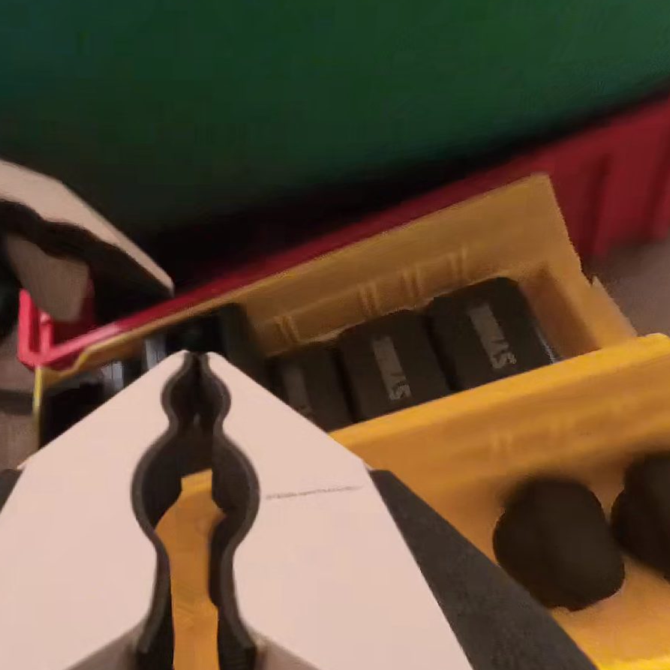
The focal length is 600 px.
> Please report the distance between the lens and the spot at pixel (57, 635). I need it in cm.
6.1
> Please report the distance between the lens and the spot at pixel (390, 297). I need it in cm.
34.7
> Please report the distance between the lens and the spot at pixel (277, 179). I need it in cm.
33.9
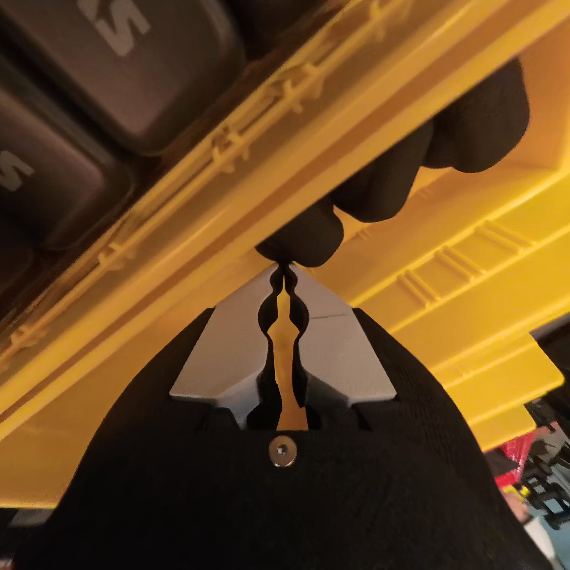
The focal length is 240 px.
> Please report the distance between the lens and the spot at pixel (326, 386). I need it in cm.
6.7
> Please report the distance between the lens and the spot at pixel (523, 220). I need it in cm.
11.4
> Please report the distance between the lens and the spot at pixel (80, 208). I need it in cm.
7.5
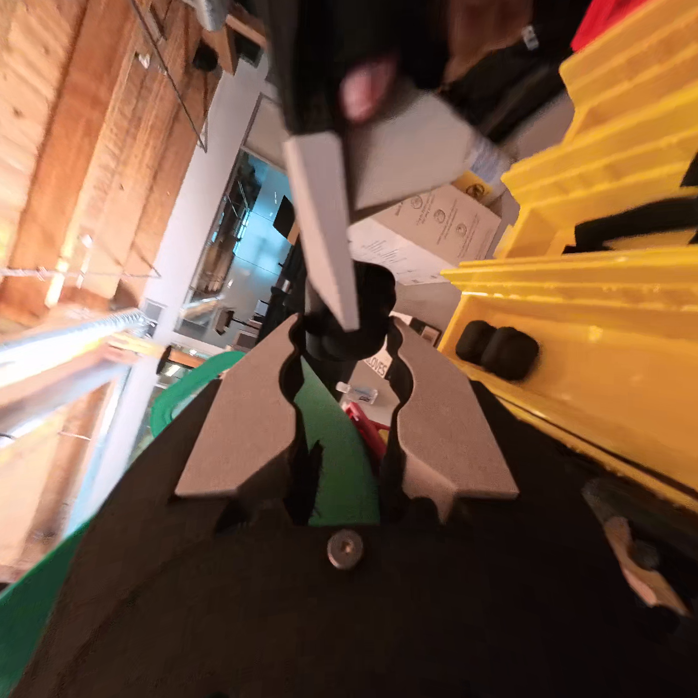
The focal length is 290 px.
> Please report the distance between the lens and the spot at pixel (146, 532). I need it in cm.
5.6
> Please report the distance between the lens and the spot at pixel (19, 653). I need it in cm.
9.4
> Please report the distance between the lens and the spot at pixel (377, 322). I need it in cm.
13.5
